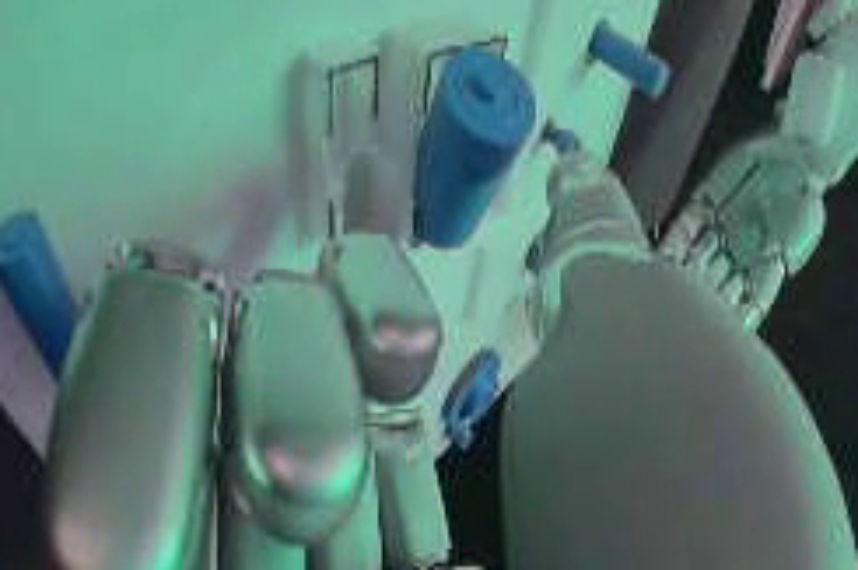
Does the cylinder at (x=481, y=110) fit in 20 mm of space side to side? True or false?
false
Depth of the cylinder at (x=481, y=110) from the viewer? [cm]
14.5 cm from the camera.
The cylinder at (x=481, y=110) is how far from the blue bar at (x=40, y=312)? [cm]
Looks like 13.0 cm.
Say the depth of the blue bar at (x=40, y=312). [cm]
8.4 cm, roughly.
